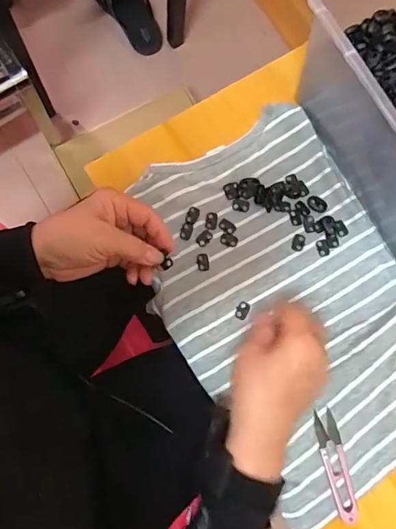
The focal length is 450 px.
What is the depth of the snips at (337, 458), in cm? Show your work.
Edge pixels: (321, 410), (350, 524)
Real span ≈ 11.4 cm
Span in pixels = √((350 − 321)² + (524 − 410)²) = 118 px
Distance from the camera = focal length × real span / span in pixels = 450 × 11.4 / 118 = 43.5 cm
